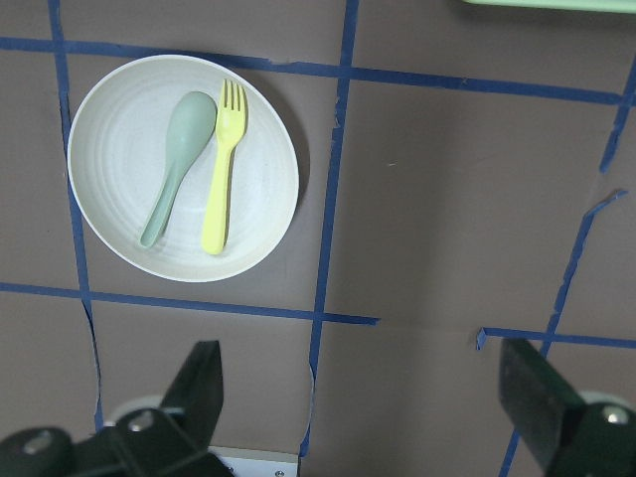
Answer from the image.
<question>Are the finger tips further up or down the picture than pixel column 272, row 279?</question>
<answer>The finger tips are further down in the picture.</answer>
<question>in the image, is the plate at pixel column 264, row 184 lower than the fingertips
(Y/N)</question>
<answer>N.</answer>
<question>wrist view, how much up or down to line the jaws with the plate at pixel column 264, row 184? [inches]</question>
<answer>Approximately 1.2 in up.</answer>
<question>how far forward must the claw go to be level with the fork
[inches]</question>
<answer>Roughly 10.3 in ahead of the tips.</answer>
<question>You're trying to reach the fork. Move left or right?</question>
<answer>Looks like left.</answer>
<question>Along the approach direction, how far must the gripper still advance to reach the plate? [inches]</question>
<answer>Approx. 10.8 in.</answer>
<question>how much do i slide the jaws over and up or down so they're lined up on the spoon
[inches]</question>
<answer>Approximately 5.8 in to the left and 2.0 in up.</answer>
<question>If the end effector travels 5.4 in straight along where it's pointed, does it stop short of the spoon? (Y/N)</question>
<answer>Y</answer>
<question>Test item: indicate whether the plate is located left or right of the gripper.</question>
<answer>My answer: left.</answer>
